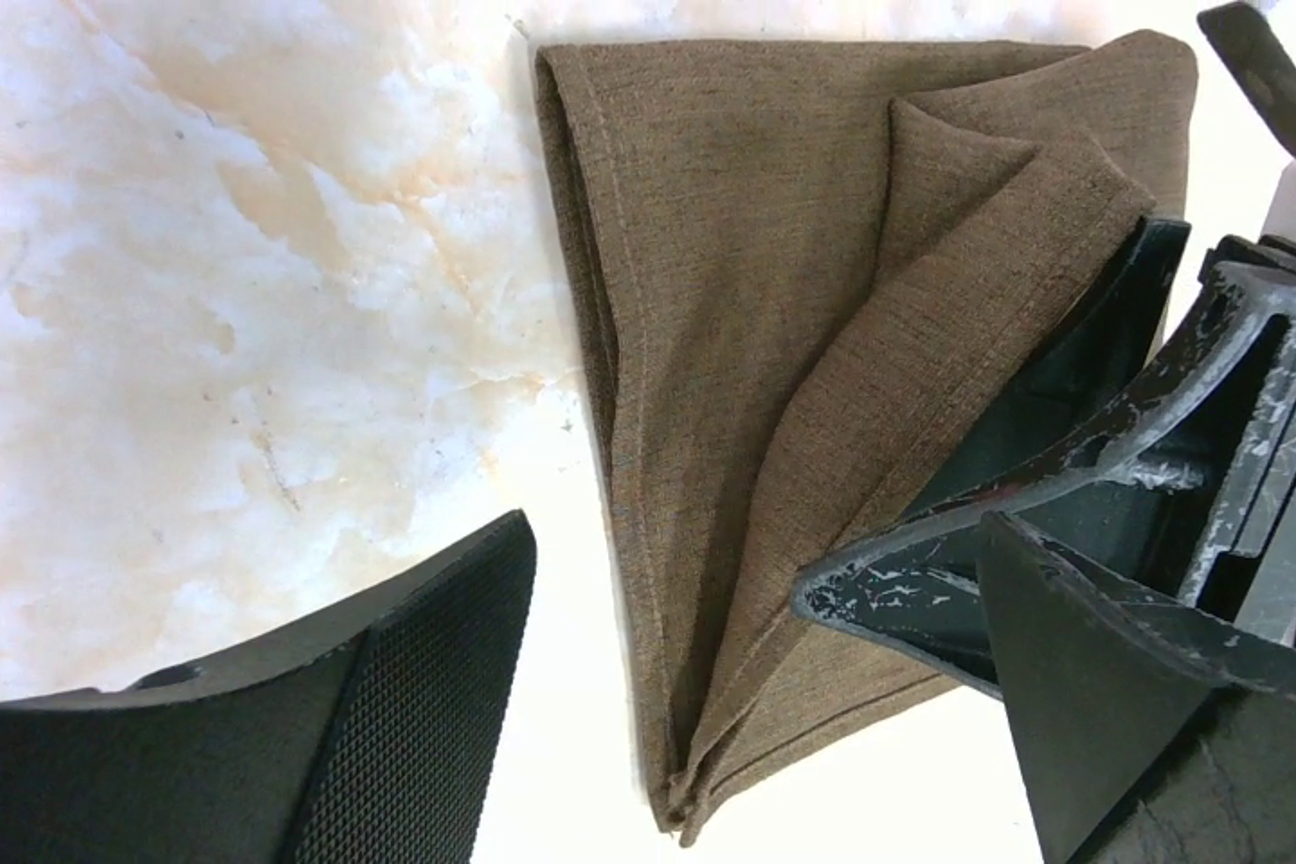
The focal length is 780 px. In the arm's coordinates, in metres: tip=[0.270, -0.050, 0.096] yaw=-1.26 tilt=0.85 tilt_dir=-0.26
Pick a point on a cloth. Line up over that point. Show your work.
Cloth: pixel (852, 211)
Spot straight below the gripper: (606, 457)
Error right in the picture ≈ 0.084 m
Error up in the picture ≈ 0.070 m
Picture right, in the arm's axes = (cos(yaw), sin(yaw)) = (cos(-1.26), sin(-1.26)) = (0.306, -0.952)
Picture up, in the arm's axes = (-sin(yaw), cos(yaw)) = (0.952, 0.306)
Move = error right · picture right + error up · picture up = 0.084 · (0.306, -0.952) + 0.070 · (0.952, 0.306) = (0.092, -0.059) m
Target = tip + move = (0.270, -0.050) + (0.092, -0.059) = (0.362, -0.109) m
Length of the move = √(0.092² + (-0.059)²) = 0.109 m
Lined up already (within 0.02 m)? 0.109 ≥ 0.02, so no
